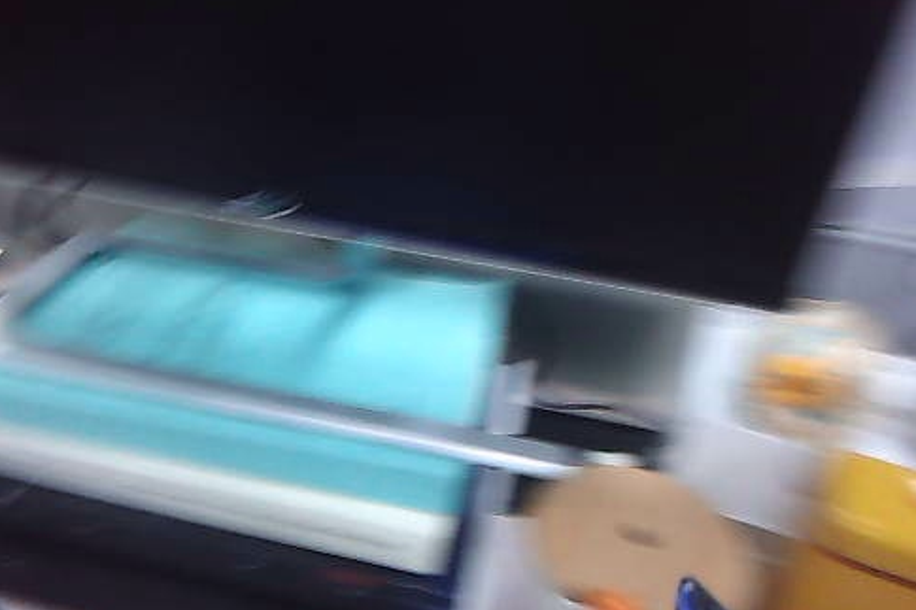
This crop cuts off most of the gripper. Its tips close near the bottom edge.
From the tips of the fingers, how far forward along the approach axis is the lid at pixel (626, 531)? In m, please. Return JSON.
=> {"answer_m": 0.231}
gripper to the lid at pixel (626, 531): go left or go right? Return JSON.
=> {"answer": "right"}
